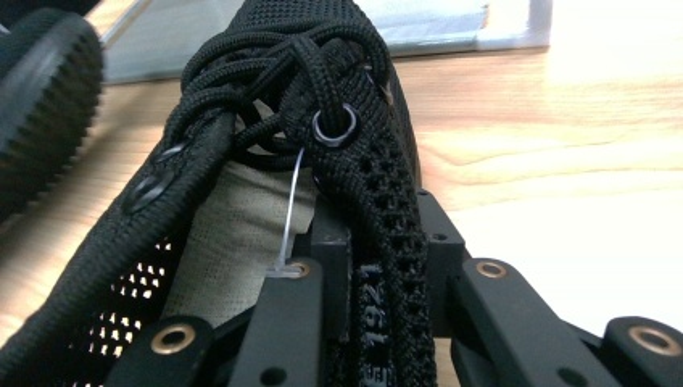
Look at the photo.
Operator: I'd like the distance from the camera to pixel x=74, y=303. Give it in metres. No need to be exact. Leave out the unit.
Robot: 0.07
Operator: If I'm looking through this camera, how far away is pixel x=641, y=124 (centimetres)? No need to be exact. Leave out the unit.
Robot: 14
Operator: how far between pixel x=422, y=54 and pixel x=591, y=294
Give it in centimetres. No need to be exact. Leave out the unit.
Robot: 15
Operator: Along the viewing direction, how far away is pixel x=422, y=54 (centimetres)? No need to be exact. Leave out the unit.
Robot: 21
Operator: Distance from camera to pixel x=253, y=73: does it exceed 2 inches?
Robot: yep
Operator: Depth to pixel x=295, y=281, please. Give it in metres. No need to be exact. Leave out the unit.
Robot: 0.07
